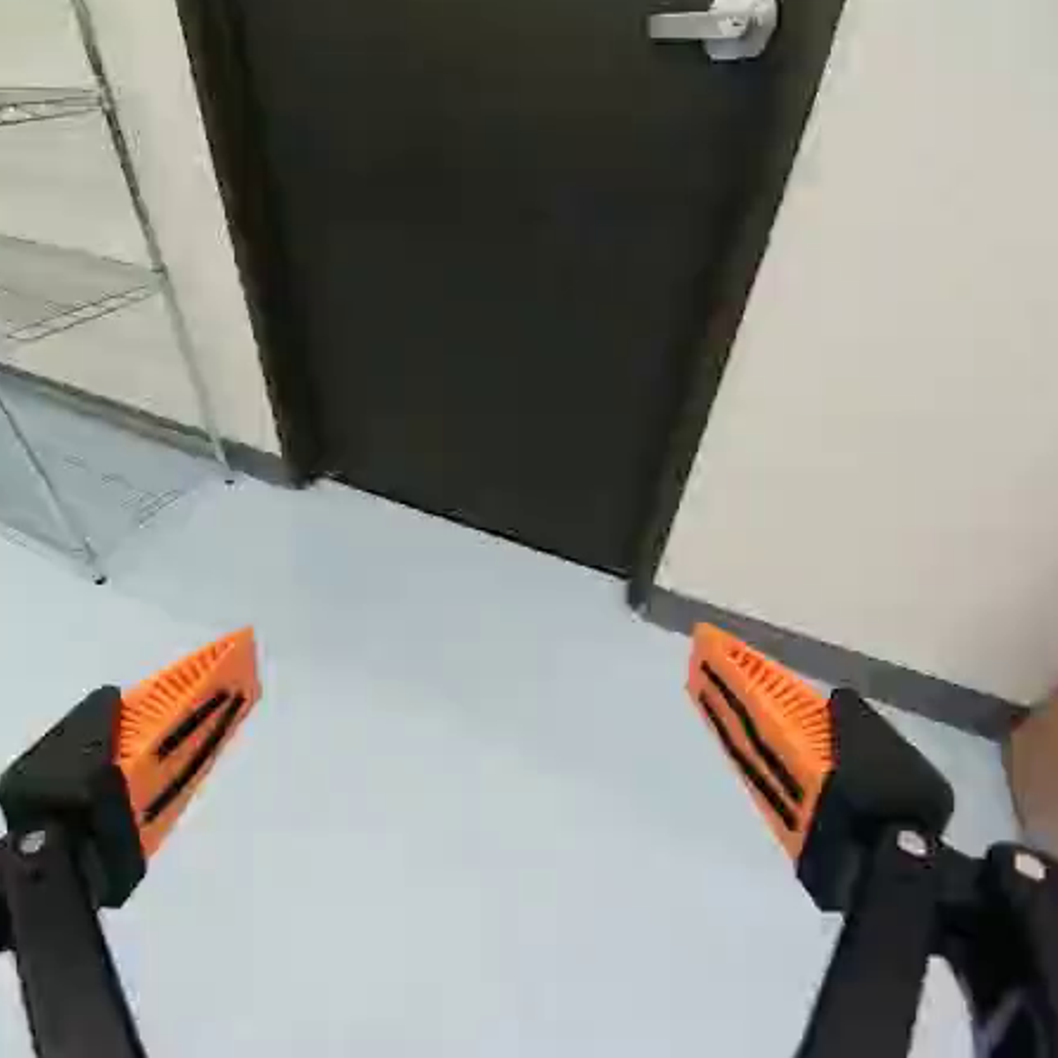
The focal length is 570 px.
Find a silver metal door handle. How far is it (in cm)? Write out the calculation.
Pixel: (720, 22)
Endpoints: (649, 20), (777, 20)
Apparent size = 777 - 649 = 128 px
Actual size ≈ 15.2 cm
Depth = focal length × actual size / apparent size = 570 × 15.2 / 128 = 67.7 cm
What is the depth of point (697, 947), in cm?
77.3
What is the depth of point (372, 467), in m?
1.477
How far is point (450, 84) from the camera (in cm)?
88.2
